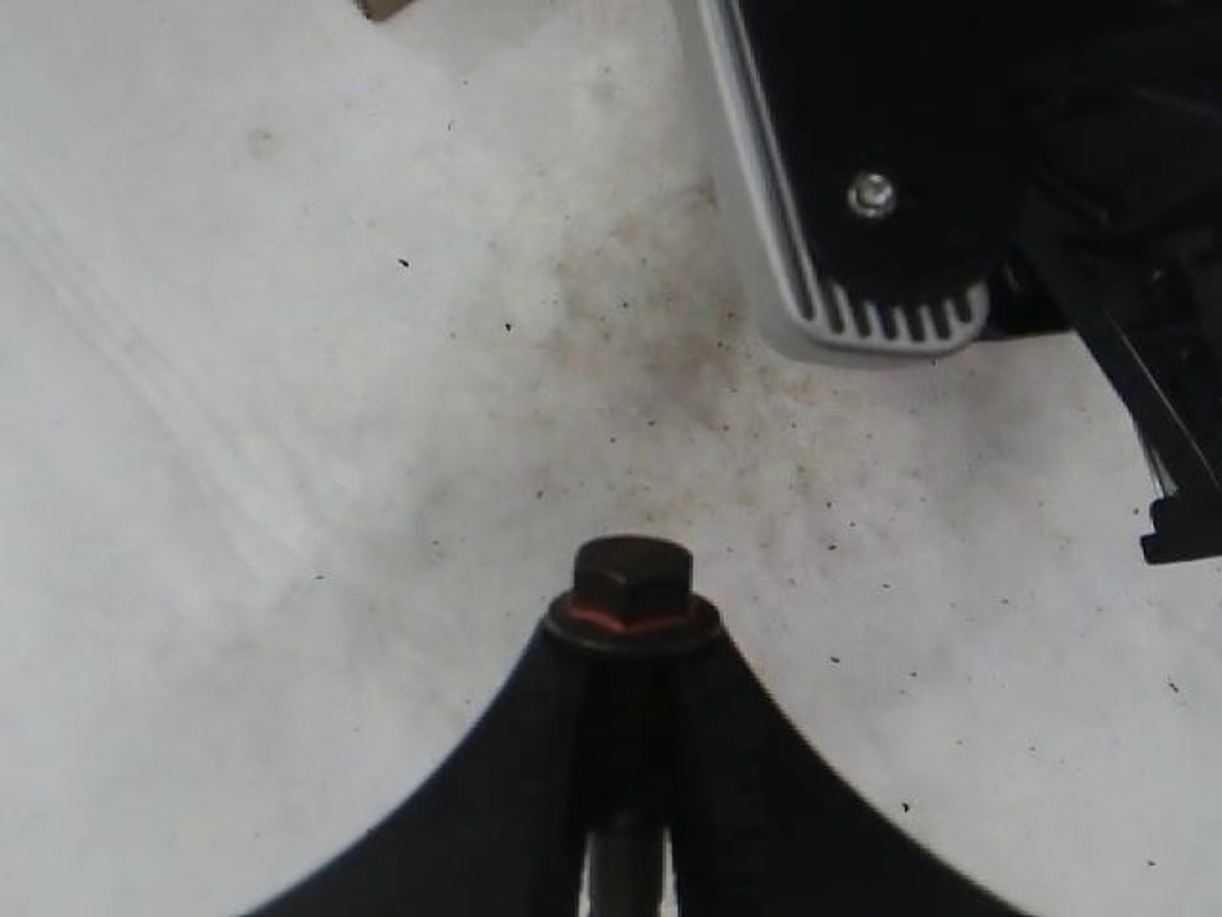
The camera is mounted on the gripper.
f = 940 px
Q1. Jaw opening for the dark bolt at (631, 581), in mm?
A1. 13 mm

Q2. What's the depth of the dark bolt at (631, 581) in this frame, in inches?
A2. 4.0 in

